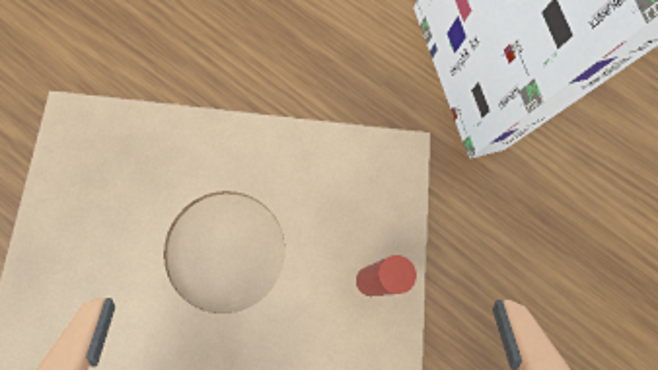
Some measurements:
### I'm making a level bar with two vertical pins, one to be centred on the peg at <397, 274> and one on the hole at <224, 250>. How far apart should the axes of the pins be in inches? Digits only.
2.3

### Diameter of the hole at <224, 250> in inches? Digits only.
1.9

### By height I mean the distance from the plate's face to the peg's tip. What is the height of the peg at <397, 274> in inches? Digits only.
2.0

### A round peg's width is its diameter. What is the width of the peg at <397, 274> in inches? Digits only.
0.5

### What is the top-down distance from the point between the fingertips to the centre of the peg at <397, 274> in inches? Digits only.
1.2

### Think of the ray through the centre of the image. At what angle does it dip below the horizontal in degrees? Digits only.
76

